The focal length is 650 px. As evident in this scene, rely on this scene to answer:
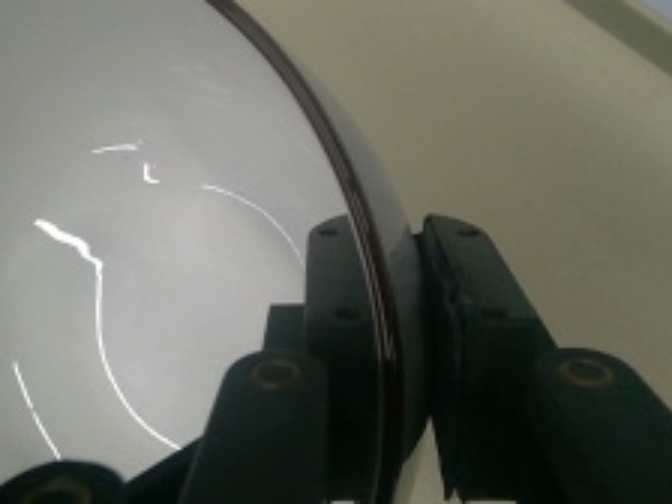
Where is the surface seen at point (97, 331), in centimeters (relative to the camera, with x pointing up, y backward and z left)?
(-2.0, -16.2, 5.9)

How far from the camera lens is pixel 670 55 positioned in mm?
186

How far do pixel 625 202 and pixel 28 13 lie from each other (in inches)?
6.47

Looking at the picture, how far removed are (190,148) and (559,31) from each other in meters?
0.129

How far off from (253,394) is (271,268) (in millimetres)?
80

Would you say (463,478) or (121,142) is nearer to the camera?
(463,478)

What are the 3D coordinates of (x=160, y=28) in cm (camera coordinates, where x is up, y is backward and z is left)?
(3.7, -10.5, 2.9)

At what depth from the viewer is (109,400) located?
0.163m

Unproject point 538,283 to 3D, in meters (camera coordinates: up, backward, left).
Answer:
(-0.010, -0.200, -0.062)

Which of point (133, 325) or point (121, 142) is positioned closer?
point (121, 142)

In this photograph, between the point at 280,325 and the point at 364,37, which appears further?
the point at 364,37

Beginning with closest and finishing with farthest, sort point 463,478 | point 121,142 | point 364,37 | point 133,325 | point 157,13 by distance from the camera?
point 463,478, point 157,13, point 121,142, point 133,325, point 364,37

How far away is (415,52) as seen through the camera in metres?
0.217

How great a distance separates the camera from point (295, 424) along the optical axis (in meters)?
0.062

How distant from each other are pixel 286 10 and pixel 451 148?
0.081 metres

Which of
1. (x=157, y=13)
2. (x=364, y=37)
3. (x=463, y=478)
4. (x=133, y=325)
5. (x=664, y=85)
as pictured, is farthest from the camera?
(x=364, y=37)

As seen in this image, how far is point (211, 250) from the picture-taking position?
15.1cm

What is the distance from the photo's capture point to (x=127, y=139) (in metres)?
0.140

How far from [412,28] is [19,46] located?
5.40 inches

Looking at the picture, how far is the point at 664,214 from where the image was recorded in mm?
190

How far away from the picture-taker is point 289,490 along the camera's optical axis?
53mm

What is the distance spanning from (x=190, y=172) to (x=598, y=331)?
12.7 centimetres

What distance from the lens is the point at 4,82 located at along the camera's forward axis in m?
0.124
